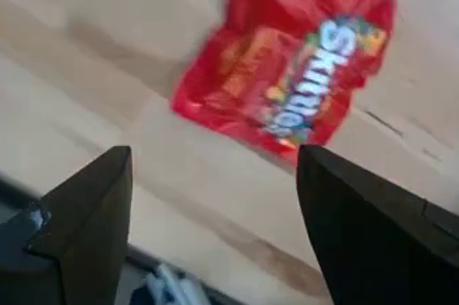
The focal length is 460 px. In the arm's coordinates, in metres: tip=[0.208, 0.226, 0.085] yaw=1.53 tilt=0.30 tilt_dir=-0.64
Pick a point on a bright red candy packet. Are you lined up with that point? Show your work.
Bright red candy packet: pixel (292, 53)
Going straight down, the gripper lands at: (248, 26)
Offset right in the image ≈ 0.018 m
Offset up in the image ≈ -0.010 m
Image right, in the arm's axes = (cos(yaw), sin(yaw)) = (cos(1.53), sin(1.53)) = (0.041, 0.999)
Image up, in the arm's axes = (-sin(yaw), cos(yaw)) = (-0.999, 0.041)
Move = offset right × image right + offset up × image up = 0.018 × (0.041, 0.999) + (-0.010) × (-0.999, 0.041) = (0.011, 0.018) m
New position = tip + move = (0.208, 0.226) + (0.011, 0.018) = (0.219, 0.244) m
Distance to move = √(0.011² + 0.018²) = 0.021 m
Lined up (within 0.02 m)? 0.021 ≥ 0.02, so no
